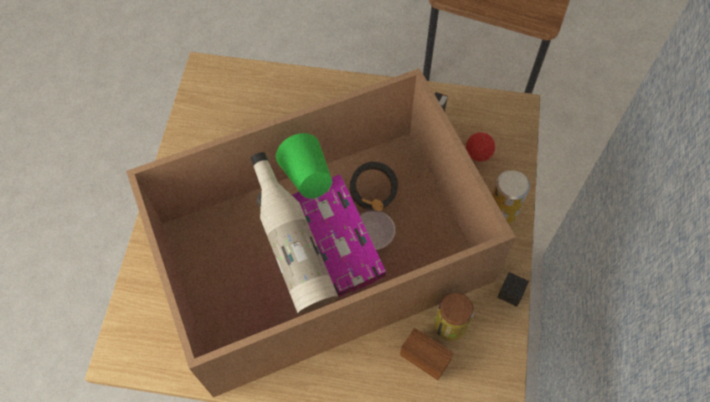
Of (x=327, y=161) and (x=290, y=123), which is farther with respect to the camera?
(x=327, y=161)

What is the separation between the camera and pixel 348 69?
2.844 m

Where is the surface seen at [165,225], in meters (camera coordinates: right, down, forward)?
(-0.400, 0.052, 1.546)

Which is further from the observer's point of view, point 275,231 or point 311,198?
point 311,198

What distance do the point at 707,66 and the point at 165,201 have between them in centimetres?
103.6

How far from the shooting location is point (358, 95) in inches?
56.42

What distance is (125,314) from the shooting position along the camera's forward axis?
57.53 inches

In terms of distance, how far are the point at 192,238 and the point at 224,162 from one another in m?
0.198

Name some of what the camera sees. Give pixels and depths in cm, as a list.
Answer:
- bowl [378, 228]: 153.6 cm
- bottle [292, 242]: 127.6 cm

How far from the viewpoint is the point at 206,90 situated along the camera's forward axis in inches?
67.19

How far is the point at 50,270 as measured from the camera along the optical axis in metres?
2.473

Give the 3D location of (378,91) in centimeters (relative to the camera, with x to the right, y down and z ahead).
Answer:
(4.7, -21.6, 144.9)

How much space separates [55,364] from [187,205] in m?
1.125

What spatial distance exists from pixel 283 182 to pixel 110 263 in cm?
114.6

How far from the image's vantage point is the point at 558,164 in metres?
2.646

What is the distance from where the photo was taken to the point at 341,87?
170.7cm

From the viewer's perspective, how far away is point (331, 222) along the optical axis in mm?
1365

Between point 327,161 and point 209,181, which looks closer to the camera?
point 209,181
